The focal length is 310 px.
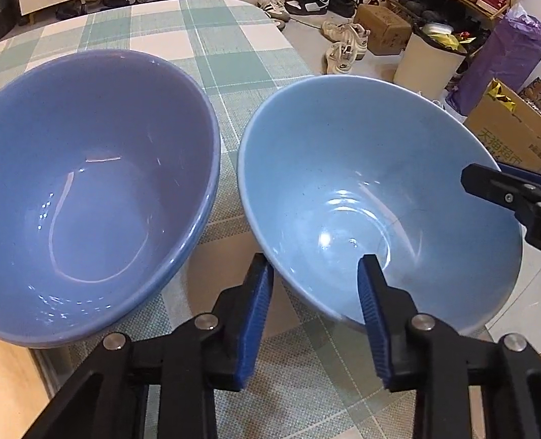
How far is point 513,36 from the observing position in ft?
2.981

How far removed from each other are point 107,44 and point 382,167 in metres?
0.395

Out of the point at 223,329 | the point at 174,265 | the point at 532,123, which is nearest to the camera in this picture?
the point at 223,329

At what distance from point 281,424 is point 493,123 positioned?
4.097 feet

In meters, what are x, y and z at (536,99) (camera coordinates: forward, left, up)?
(1.144, -1.448, 0.623)

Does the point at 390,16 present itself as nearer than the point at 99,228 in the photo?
No

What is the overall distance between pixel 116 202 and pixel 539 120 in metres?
1.459

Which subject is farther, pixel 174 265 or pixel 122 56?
pixel 122 56

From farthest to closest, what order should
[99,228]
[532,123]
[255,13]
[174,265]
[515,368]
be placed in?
[532,123] > [255,13] > [99,228] > [174,265] > [515,368]

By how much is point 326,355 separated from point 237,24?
461 mm

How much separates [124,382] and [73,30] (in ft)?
1.695

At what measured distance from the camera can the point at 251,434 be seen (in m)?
0.168

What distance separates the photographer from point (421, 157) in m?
0.220

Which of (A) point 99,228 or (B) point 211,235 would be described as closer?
(A) point 99,228

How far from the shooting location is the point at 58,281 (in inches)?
7.01

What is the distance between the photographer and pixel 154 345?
0.268 feet

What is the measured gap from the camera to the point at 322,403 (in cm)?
18.3

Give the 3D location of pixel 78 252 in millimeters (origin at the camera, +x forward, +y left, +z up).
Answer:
(193, 138, -27)

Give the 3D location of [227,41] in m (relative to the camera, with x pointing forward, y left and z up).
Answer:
(0.385, 0.069, 0.246)

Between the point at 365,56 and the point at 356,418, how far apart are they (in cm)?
167.1

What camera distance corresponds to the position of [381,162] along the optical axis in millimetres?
230

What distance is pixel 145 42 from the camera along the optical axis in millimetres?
355

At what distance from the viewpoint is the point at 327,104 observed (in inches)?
8.10
